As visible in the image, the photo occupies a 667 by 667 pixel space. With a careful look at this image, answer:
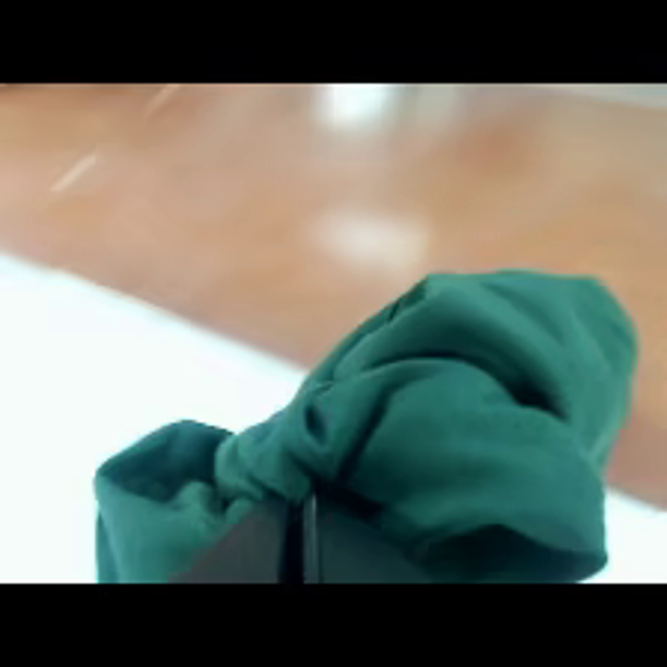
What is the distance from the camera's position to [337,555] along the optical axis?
146mm

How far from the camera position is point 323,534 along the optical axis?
0.159 meters

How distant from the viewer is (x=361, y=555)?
0.143 meters

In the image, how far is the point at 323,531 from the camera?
0.160 meters
